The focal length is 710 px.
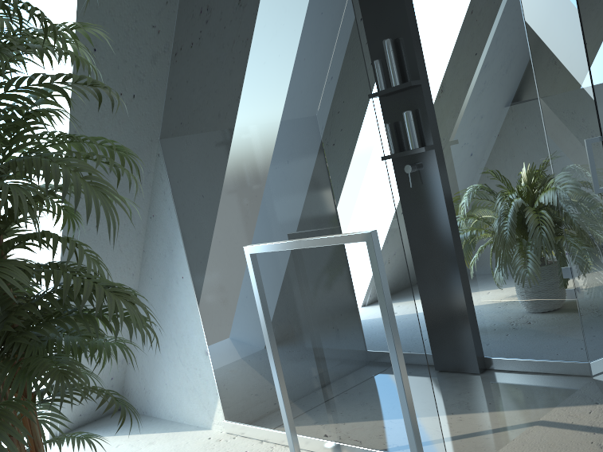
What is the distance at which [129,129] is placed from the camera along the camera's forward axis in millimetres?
2957

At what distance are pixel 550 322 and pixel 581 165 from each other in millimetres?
998

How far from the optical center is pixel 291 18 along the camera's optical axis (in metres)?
2.38

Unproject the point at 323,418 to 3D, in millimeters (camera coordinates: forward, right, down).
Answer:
(2692, 85, 739)

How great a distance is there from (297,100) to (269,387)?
120 cm

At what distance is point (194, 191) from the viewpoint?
9.79 feet

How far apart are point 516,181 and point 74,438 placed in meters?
2.03

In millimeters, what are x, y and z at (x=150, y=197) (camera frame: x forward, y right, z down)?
(3244, -702, -131)

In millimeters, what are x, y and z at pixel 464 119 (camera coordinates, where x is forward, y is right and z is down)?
(3157, 713, -465)

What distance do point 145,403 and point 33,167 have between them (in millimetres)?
2276

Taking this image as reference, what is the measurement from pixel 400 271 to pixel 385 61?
138cm

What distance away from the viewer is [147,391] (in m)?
3.66

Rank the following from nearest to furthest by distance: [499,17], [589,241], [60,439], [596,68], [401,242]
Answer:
[60,439], [401,242], [589,241], [499,17], [596,68]

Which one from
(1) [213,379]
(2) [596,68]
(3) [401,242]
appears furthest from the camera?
(2) [596,68]

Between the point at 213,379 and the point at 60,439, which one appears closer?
the point at 60,439

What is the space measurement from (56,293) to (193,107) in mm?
1481

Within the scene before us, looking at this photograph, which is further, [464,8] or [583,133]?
[464,8]

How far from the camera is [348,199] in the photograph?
7.77 feet

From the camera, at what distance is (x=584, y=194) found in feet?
7.67

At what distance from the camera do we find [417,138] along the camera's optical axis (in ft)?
10.8

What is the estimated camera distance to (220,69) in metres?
2.70

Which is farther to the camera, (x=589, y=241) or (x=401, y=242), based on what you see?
(x=589, y=241)

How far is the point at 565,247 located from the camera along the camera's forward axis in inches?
116
